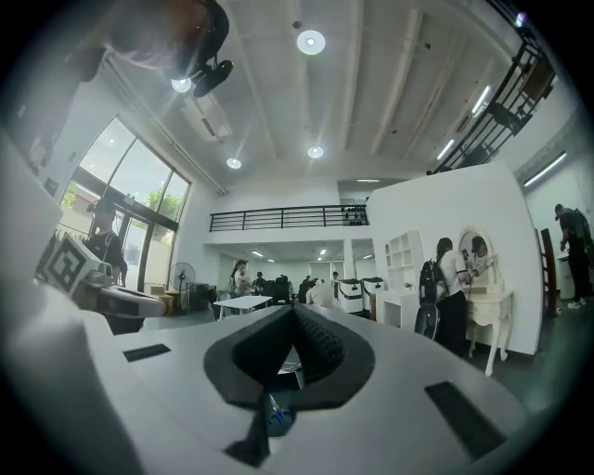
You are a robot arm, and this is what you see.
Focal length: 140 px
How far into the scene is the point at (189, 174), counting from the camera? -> Around 158.8 in
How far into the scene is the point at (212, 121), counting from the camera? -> Around 109.3 in
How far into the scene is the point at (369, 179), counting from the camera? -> Around 198.1 in
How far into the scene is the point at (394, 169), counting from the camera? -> Around 192.8 in
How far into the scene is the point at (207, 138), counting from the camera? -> Around 137.1 in
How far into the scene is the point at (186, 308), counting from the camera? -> Around 124.6 in
